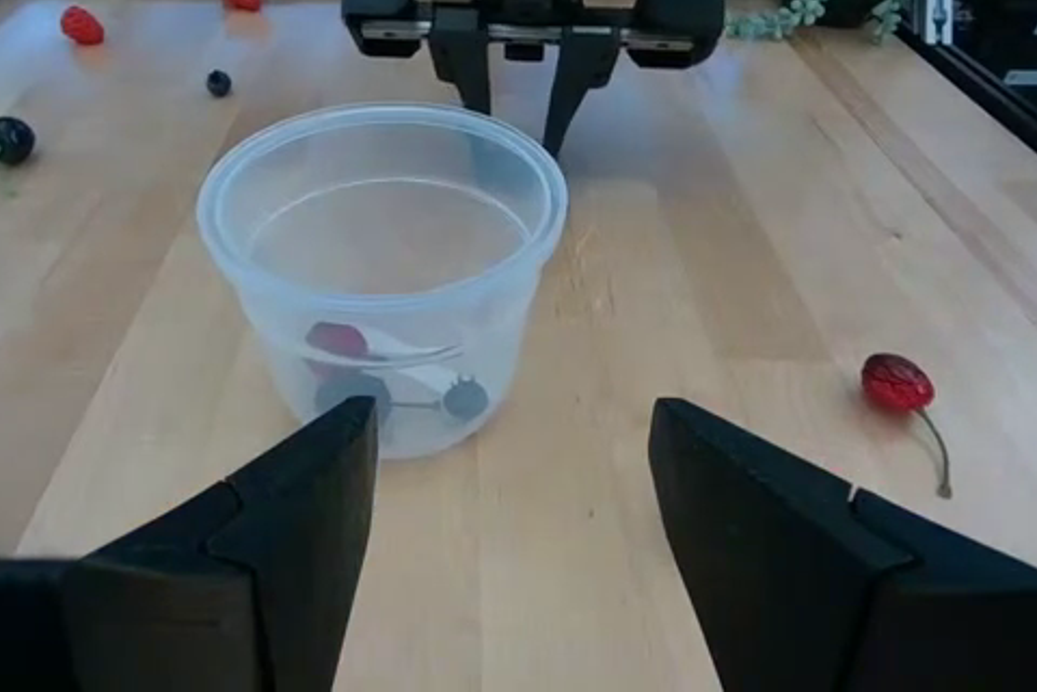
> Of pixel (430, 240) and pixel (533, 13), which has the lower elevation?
pixel (430, 240)
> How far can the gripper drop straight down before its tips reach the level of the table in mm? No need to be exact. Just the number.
108
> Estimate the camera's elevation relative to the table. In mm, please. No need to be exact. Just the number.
196
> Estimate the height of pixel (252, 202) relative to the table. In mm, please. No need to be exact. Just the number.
71
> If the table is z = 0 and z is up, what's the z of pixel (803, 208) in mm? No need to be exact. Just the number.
0
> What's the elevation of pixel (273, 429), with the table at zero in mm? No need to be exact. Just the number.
0
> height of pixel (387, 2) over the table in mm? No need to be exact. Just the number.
77
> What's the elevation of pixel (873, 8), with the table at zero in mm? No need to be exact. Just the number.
21
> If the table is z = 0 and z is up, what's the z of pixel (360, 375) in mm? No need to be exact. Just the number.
53
